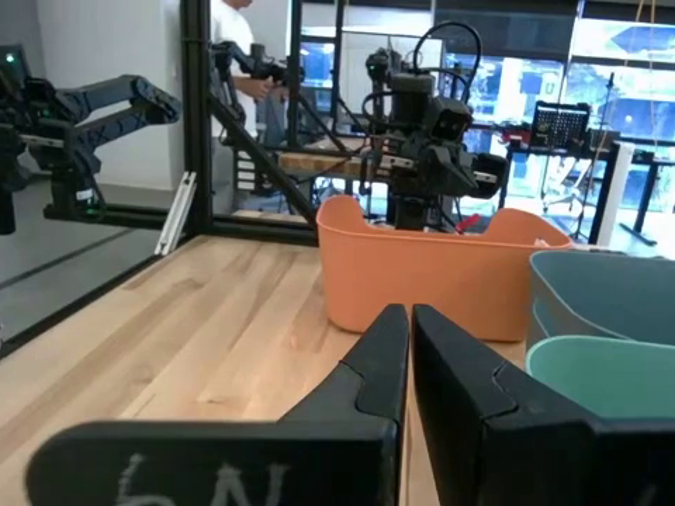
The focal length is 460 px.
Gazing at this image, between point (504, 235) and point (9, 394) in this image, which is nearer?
point (9, 394)

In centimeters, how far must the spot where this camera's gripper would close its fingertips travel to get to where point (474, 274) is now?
36.2

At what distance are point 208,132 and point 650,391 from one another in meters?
0.69

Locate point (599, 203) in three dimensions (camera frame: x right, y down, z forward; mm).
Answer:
(2068, -394, 3447)

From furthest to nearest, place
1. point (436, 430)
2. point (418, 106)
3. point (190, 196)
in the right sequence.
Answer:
1. point (190, 196)
2. point (418, 106)
3. point (436, 430)

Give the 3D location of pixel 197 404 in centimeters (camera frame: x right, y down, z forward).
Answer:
(-10.9, 11.9, 37.0)

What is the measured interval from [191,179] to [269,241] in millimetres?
157

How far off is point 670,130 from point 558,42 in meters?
1.18

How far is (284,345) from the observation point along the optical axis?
456 mm

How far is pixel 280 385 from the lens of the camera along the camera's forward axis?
39.5 centimetres

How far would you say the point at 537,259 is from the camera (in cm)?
39.7

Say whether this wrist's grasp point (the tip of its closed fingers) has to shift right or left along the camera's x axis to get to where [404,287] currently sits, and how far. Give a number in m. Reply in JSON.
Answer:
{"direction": "right", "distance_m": 0.050}

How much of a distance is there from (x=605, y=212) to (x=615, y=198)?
0.417ft

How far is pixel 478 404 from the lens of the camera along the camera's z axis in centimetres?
6.3

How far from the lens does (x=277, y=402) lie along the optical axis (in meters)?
0.37

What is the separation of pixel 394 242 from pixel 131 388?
0.26 metres

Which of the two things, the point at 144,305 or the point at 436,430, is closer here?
the point at 436,430

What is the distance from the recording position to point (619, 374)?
255 millimetres

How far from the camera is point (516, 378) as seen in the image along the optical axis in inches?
2.71

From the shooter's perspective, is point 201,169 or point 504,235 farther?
point 201,169

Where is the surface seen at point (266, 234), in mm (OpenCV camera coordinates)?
(-117, -32, 779)

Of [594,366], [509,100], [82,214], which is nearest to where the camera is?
[594,366]

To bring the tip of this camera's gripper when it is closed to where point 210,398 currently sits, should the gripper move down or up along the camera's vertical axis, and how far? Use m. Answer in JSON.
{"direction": "down", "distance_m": 0.099}

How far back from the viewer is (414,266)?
45.5 cm

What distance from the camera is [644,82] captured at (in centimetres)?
351.6

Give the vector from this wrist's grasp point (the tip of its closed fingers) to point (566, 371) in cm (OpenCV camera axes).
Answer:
(11.2, 5.1, 14.5)

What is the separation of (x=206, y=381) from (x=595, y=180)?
12.629ft
